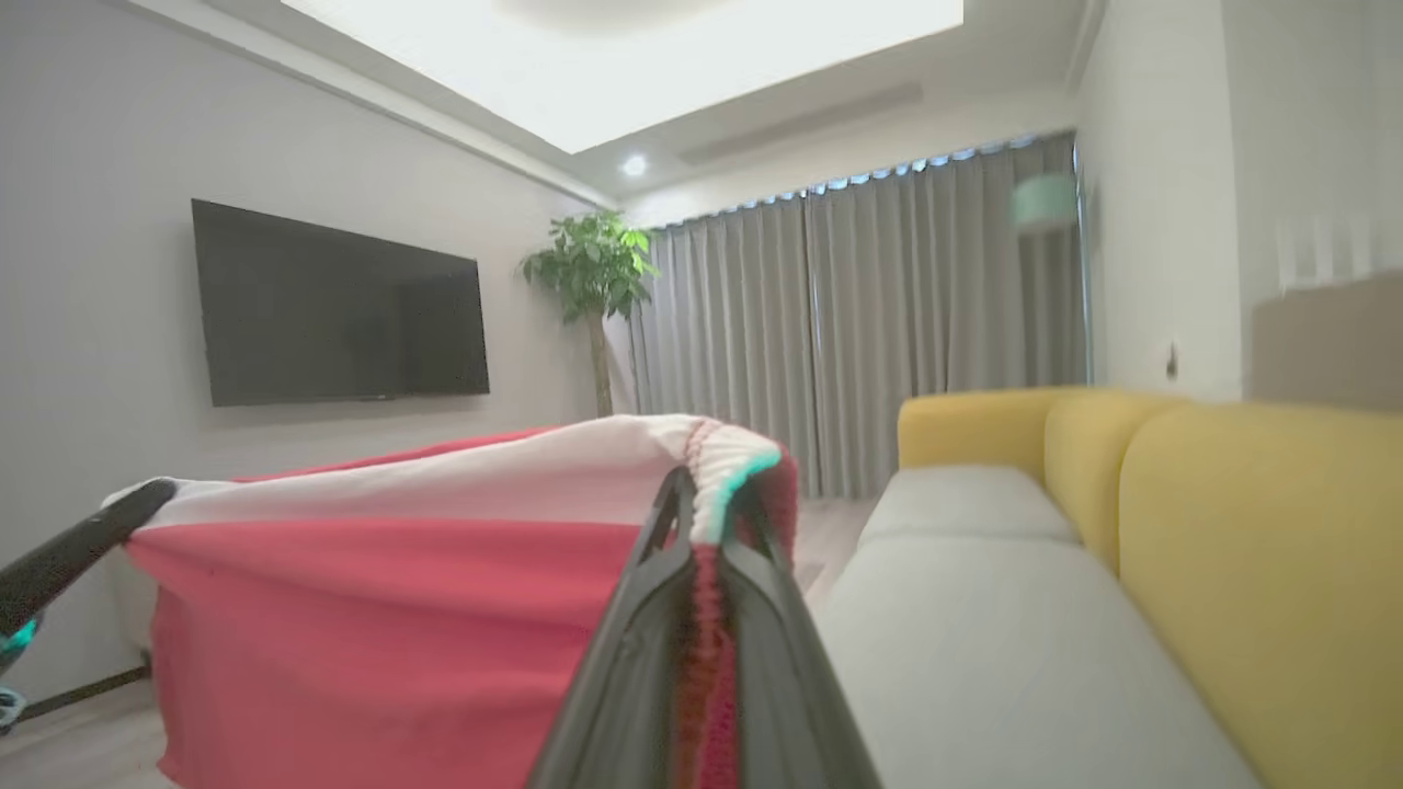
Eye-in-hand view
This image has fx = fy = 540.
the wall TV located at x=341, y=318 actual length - 1.20 metres
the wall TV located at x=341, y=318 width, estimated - 0.72 metres
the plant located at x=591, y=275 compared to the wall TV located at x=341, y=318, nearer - the wall TV
